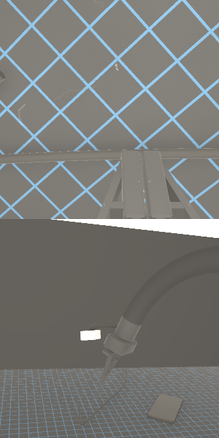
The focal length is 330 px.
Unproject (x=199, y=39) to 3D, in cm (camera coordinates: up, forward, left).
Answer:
(3.2, 15.1, -4.0)

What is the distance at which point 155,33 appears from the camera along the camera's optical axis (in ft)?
0.499

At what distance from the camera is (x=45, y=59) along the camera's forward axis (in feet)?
0.527

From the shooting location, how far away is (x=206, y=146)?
16.2 cm

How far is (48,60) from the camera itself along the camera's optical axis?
0.161 metres

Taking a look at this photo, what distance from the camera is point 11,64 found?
0.163 metres

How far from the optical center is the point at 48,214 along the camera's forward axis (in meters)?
0.180

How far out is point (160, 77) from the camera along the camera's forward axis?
0.157 m

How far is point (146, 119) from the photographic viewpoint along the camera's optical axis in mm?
162

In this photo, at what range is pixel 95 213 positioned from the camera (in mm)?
177

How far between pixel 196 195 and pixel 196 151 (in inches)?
1.00

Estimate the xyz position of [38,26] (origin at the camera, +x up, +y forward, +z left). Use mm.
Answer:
(39, 157, 34)

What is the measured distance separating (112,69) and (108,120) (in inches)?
0.98

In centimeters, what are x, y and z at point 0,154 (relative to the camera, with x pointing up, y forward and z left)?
(-2.3, 17.3, 5.7)
